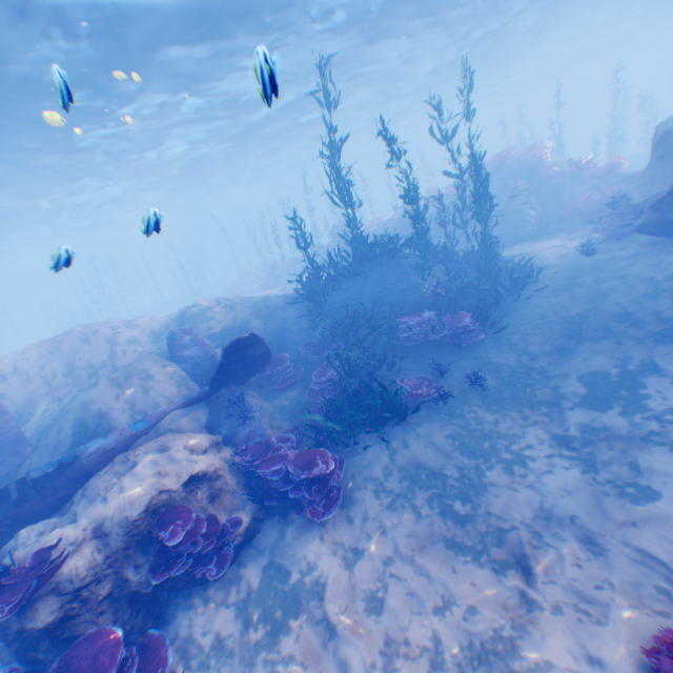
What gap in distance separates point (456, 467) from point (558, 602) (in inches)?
104

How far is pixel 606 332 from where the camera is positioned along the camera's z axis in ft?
25.6

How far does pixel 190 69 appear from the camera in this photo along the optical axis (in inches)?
653

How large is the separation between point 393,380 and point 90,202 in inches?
1547

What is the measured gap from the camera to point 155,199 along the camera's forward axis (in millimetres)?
42312

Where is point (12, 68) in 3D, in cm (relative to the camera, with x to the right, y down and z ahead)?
(-1216, -1003, 1261)

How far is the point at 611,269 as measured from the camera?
32.0 ft

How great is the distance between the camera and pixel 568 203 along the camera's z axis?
53.4 feet

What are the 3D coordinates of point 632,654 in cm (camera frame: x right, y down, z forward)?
(337, 362, 383)

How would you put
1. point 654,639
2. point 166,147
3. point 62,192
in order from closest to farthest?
point 654,639 < point 166,147 < point 62,192

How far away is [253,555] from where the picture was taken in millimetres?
6715

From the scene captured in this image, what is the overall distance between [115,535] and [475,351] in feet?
29.6

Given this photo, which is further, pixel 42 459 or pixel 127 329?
pixel 127 329

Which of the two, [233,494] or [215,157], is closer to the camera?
[233,494]

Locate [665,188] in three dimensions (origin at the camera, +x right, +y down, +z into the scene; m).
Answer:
(9.26, -4.16, 9.48)

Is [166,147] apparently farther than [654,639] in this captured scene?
Yes

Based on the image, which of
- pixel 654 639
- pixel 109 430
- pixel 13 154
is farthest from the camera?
pixel 13 154

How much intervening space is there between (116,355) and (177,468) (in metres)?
7.86

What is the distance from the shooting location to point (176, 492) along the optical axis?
6.45 meters

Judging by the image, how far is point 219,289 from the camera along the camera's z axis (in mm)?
43312

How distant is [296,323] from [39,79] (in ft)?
48.0

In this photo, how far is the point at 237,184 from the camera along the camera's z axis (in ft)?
167

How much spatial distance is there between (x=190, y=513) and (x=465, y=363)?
289 inches
